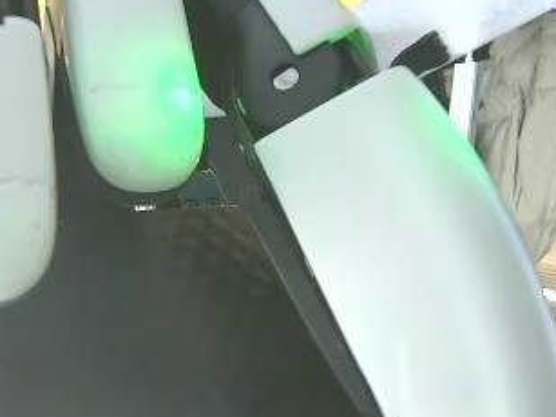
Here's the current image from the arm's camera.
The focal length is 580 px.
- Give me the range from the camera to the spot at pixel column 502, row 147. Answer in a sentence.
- Seen from the camera, the spot at pixel column 502, row 147 lies at a depth of 143.6 cm.
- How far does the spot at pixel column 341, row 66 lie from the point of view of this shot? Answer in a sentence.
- The spot at pixel column 341, row 66 has a depth from the camera of 7.1 cm.
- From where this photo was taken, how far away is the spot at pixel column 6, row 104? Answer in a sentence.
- The spot at pixel column 6, row 104 has a depth from the camera of 6.0 cm.
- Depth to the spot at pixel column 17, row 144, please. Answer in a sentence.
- From the lens, the spot at pixel column 17, row 144 is about 6.0 cm away.
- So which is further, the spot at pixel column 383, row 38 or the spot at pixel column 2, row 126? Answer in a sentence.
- Of the spot at pixel column 383, row 38 and the spot at pixel column 2, row 126, the one farther from the camera is the spot at pixel column 383, row 38.
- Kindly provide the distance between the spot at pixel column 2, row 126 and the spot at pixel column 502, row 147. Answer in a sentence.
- The straight-line distance between the spot at pixel column 2, row 126 and the spot at pixel column 502, row 147 is 149.5 cm.
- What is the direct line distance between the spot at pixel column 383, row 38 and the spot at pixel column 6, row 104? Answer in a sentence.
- The segment joining the spot at pixel column 383, row 38 and the spot at pixel column 6, row 104 has a length of 45.8 cm.
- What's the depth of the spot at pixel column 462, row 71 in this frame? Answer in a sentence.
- The spot at pixel column 462, row 71 is at a depth of 57.0 cm.
